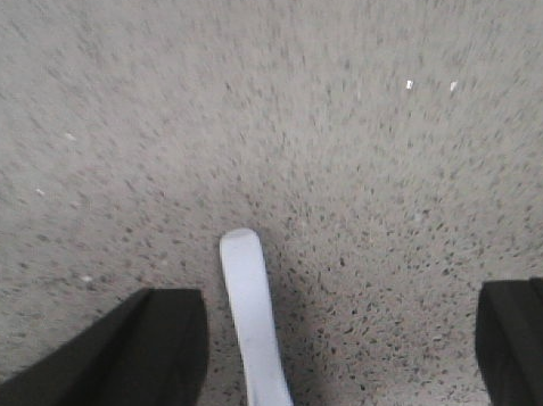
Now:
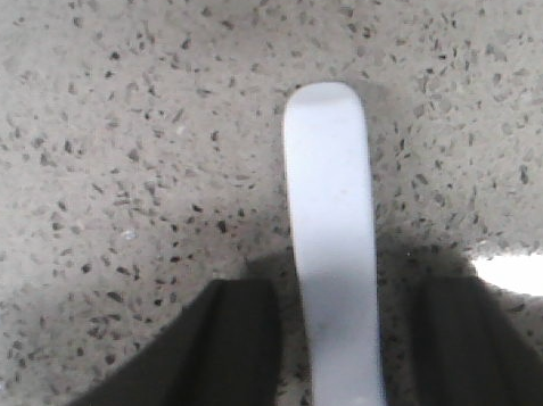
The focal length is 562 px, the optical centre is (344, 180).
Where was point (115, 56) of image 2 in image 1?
[129, 230]
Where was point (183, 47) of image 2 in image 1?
[165, 221]
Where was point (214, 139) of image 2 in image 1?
[183, 265]
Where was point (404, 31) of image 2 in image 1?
[275, 201]
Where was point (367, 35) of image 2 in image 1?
[257, 205]
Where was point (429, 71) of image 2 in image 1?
[289, 218]
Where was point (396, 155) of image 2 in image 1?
[278, 260]
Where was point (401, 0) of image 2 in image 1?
[271, 188]
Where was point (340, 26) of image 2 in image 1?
[244, 203]
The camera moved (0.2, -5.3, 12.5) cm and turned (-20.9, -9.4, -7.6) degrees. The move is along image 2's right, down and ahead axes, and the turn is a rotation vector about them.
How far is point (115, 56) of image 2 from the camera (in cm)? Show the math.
Match in image 1: (129, 230)
Lens distortion: small
Without the rotation = (129, 230) rotated by (20.9, 9.4, 7.6) degrees = (232, 0)
Parallax in x = 232 - 115 = 117 px
Pixels from centre = 232 - 344 = -112 px
Depth = (focal length · move right - pixels from centre · move ahead) / parallax = (562 · 0.2 - (-112) · 12.5) / 117 = (112.4 - (-1400)) / 117 = 1512.4 / 117 = 12.9 cm
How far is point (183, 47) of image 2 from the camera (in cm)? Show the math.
Match in image 1: (165, 221)
Lens distortion: small
Without the rotation = (165, 221) rotated by (20.9, 9.4, 7.6) degrees = (267, -5)
Parallax in x = 267 - 183 = 84 px
Pixels from centre = 267 - 344 = -77 px
Depth = (focal length · move right - pixels from centre · move ahead) / parallax = (562 · 0.2 - (-77) · 12.5) / 84 = (112.4 - (-962.5)) / 84 = 1074.9 / 84 = 12.8 cm
